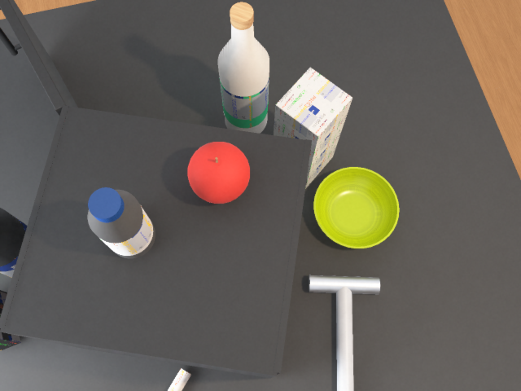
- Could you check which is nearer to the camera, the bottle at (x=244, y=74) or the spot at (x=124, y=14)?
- the bottle at (x=244, y=74)
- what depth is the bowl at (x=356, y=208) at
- 93.9 centimeters
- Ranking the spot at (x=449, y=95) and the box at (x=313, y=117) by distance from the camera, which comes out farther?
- the spot at (x=449, y=95)
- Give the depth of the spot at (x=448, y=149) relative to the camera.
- 97.9 centimeters
